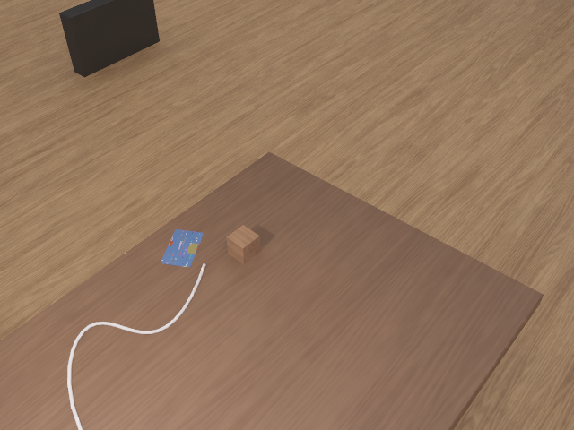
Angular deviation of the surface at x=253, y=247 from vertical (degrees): 1
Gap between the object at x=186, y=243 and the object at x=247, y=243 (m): 0.055
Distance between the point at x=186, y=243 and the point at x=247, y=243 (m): 0.126
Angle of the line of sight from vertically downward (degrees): 47
